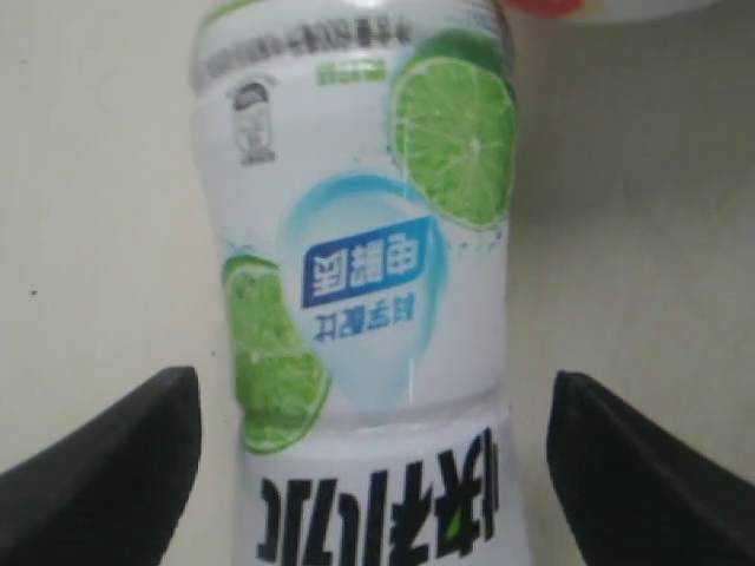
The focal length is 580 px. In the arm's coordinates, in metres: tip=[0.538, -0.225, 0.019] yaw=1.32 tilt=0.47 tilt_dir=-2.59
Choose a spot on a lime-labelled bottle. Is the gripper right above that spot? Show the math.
Lime-labelled bottle: pixel (367, 271)
Going straight down, the gripper lands at: (383, 411)
Error right in the image ~ 0.004 m
Error up in the image ~ 0.030 m
Image right, in the arm's axes = (cos(yaw), sin(yaw)) = (cos(1.32), sin(1.32)) = (0.248, 0.969)
Image up, in the arm's axes = (-sin(yaw), cos(yaw)) = (-0.969, 0.248)
Move = error right * image right + error up * image up = 0.004 * (0.248, 0.969) + 0.030 * (-0.969, 0.248) = (-0.028, 0.011) m
Target = tip + move = (0.538, -0.225) + (-0.028, 0.011) = (0.510, -0.214) m
Distance to move = sqrt((-0.028)**2 + 0.011**2) = 0.030 m
Lined up (within 0.02 m)? 0.030 >= 0.02, so no
